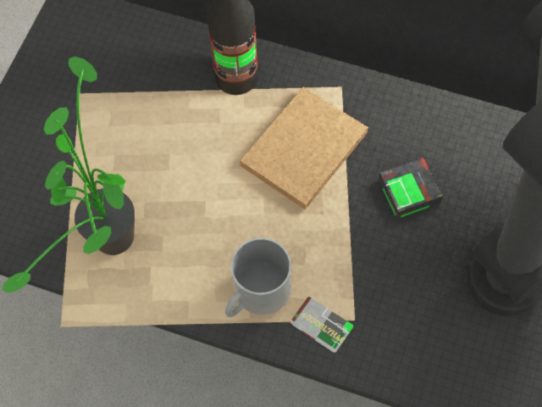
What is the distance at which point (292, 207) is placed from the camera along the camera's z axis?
1535mm

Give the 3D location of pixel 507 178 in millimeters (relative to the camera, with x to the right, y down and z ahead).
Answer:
(397, -42, 1550)

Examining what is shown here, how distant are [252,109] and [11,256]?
1.562 ft

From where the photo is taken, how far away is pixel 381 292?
1471 mm

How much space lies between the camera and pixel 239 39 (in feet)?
4.84

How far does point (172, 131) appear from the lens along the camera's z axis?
159.9 centimetres

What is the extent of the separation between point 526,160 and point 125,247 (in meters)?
0.72

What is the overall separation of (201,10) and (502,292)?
875 mm

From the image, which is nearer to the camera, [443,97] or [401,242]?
[401,242]

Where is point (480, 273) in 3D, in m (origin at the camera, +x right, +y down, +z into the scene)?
(0.327, 0.109, 1.444)

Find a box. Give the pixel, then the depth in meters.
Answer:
(410, 187), 1.516 meters

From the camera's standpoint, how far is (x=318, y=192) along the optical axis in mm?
1538

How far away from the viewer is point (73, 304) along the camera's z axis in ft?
4.83

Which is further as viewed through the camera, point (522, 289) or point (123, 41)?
point (123, 41)

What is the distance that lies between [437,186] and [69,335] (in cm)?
100.2

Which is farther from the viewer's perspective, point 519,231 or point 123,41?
point 123,41

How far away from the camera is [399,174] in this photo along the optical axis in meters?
1.53

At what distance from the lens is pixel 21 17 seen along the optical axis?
248.4 centimetres

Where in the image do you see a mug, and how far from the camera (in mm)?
[260,275], 1482 mm
